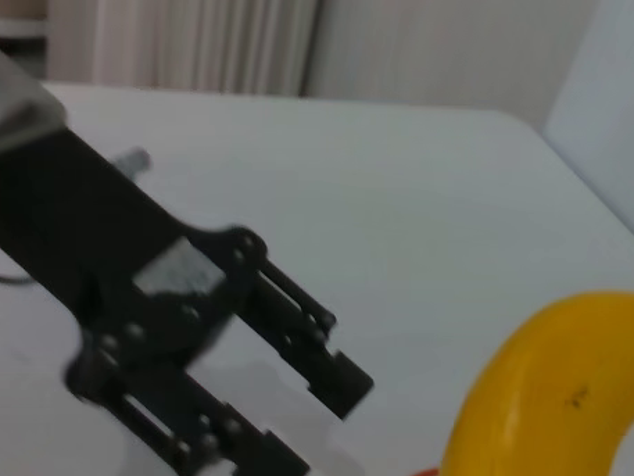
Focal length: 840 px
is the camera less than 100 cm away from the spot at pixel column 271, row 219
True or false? true
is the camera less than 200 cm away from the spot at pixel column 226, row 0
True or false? true
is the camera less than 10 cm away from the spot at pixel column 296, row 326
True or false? false
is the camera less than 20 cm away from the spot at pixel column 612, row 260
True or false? false
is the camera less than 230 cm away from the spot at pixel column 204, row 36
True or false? true
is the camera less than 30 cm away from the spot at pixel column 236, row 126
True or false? false
